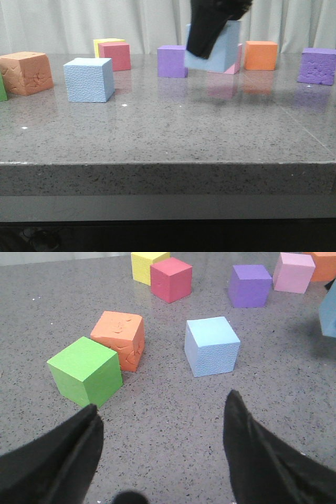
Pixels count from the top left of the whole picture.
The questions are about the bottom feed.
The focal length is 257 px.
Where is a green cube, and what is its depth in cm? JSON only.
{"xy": [87, 370], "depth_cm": 30.1}
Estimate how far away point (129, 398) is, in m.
0.350
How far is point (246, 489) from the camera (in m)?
0.093
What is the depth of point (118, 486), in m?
0.269
